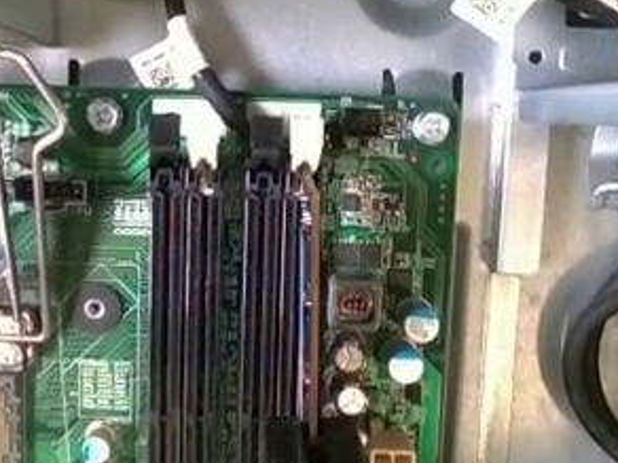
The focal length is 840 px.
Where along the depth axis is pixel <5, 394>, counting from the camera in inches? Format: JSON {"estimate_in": 7.3}
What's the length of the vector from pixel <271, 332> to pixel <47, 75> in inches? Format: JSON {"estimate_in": 3.1}
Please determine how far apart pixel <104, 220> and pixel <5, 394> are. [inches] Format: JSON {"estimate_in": 1.8}
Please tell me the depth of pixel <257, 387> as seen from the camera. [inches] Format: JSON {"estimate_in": 7.2}
